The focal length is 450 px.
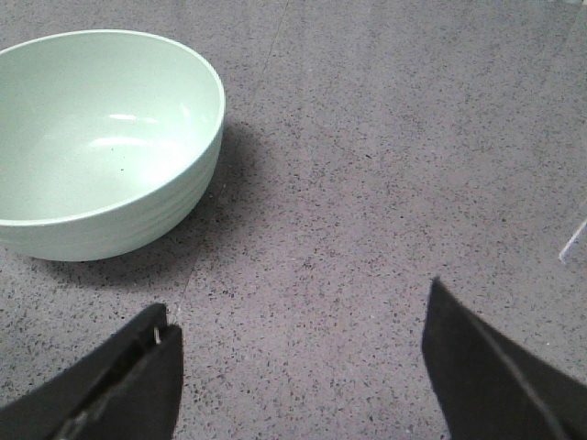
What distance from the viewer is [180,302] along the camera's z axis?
315 mm

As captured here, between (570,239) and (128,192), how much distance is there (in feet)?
1.163

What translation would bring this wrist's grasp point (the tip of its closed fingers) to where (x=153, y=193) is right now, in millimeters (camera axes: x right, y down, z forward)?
(-80, -41, 137)

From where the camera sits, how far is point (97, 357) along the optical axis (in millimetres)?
86

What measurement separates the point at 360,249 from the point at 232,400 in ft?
0.467

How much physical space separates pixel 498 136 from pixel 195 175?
30.5 cm

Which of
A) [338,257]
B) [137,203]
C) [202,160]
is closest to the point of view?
[137,203]

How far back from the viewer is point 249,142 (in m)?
0.422

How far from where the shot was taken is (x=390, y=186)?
0.390 metres

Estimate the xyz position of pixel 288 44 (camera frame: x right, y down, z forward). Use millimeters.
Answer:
(-3, -194, 534)

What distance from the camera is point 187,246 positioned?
0.345m

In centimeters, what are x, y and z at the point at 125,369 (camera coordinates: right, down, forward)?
(-3.1, 3.0, 8.4)

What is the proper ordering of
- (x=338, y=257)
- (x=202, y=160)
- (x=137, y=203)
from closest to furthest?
(x=137, y=203), (x=202, y=160), (x=338, y=257)

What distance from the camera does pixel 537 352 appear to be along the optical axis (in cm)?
29.8

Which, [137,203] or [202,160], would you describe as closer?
[137,203]

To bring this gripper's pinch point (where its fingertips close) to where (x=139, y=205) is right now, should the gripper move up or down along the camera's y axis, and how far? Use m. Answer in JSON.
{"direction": "up", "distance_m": 0.034}

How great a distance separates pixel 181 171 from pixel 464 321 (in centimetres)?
19.8

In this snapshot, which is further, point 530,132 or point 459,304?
point 530,132

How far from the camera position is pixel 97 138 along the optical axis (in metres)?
0.392

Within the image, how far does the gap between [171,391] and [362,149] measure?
341 mm

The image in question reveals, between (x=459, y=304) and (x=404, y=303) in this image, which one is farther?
(x=404, y=303)

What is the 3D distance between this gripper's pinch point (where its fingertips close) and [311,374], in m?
0.184

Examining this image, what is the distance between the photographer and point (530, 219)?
370mm

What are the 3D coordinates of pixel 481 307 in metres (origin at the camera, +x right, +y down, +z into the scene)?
(0.134, 0.069, 0.318)

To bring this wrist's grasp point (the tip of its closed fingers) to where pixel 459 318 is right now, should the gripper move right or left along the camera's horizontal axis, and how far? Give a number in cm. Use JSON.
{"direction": "right", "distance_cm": 3.3}

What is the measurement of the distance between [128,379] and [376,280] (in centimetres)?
26.2

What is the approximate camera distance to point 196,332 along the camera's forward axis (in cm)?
30.2
